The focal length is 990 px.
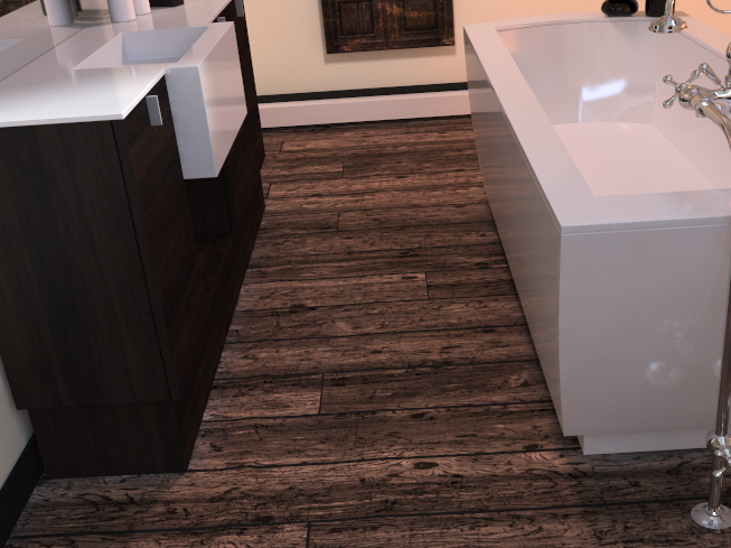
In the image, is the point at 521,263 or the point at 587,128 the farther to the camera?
the point at 587,128

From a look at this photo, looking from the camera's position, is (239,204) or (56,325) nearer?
(56,325)

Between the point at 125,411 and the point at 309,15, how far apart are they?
3.18 metres

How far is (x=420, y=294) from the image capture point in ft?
10.1

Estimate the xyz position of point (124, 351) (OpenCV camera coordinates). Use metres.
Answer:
(-0.51, 0.16, 2.12)

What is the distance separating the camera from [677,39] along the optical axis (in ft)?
10.9

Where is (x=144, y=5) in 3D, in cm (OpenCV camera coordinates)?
(-68, -83, 305)

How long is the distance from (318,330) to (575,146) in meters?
1.15

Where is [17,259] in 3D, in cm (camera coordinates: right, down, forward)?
(-70, -3, 202)

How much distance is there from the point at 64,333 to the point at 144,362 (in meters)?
0.18

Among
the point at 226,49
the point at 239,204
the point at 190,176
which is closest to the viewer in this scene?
the point at 190,176

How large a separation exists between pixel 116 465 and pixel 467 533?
0.83 m

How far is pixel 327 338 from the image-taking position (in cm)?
284

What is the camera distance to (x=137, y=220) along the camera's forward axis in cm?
198

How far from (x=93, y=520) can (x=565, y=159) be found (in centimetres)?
127

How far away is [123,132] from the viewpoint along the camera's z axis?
74.5 inches

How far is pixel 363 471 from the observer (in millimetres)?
2245

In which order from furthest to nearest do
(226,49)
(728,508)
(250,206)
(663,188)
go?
(250,206) → (663,188) → (226,49) → (728,508)

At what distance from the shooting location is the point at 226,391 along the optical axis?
8.57 ft

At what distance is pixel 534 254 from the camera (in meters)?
2.13

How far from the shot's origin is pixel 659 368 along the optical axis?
1961 millimetres

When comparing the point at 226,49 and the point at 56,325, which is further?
the point at 226,49

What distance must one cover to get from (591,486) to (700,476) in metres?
0.24
